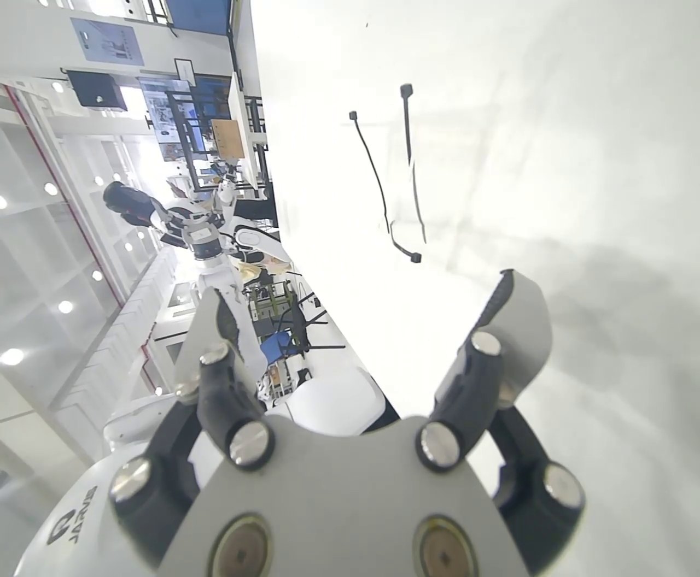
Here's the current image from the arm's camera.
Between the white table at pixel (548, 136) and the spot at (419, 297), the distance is 0.14 m.
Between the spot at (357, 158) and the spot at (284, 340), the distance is 2.48 m.
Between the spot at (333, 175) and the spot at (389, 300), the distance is 0.18 m.
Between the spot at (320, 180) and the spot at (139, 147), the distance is 5.56 m.
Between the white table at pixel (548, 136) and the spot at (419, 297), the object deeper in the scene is the spot at (419, 297).
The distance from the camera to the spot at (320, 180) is 0.37 m.
